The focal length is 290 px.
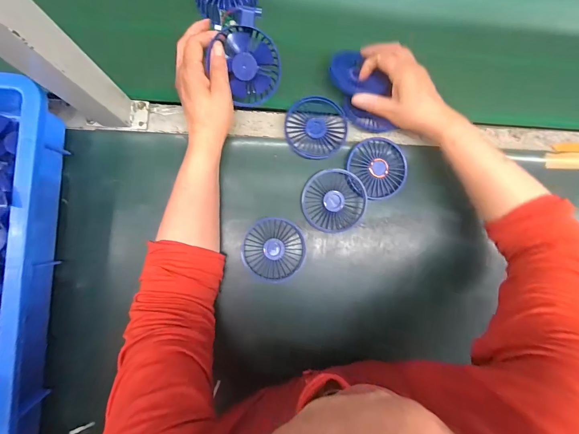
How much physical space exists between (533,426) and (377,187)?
0.965ft

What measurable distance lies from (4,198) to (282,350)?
1.284 feet

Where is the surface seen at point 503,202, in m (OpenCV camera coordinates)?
(0.256, -0.018, 0.344)

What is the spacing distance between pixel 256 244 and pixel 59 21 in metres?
0.426

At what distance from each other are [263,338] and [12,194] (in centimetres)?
35.1

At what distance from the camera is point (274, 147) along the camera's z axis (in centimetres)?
40.9

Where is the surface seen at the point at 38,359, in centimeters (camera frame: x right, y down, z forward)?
(-30.2, 17.2, 34.5)

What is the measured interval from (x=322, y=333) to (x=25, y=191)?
0.419 m

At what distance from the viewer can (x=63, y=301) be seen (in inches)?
14.95

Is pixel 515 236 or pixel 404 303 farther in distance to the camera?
pixel 404 303

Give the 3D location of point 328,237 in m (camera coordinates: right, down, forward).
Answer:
(0.057, 0.029, 0.415)

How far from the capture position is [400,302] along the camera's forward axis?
424 millimetres

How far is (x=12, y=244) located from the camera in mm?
304

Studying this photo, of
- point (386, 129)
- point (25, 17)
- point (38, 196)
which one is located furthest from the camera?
point (386, 129)

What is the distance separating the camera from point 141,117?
1.290 ft

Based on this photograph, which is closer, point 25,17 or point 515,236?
point 25,17

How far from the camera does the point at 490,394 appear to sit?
7.62 inches

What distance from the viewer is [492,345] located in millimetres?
256

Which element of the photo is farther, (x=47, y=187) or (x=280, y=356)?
(x=280, y=356)

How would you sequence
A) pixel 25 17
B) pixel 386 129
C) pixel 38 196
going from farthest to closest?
pixel 386 129
pixel 38 196
pixel 25 17

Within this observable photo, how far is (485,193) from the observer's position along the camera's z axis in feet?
1.172

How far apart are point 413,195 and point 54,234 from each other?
0.502m

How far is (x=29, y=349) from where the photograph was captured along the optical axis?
1.059ft
